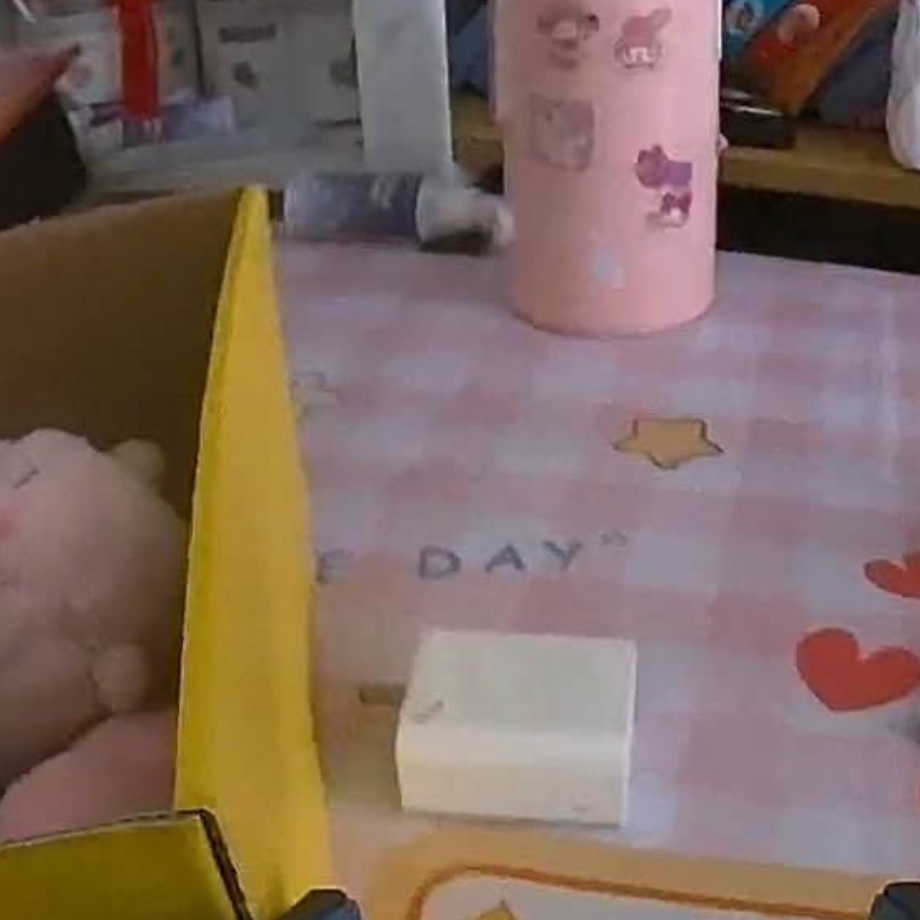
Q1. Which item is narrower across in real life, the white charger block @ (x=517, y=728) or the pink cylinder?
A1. white charger block

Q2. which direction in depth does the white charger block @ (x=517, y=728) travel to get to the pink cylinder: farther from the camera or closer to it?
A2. farther

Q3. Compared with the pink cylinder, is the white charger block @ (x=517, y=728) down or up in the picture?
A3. down

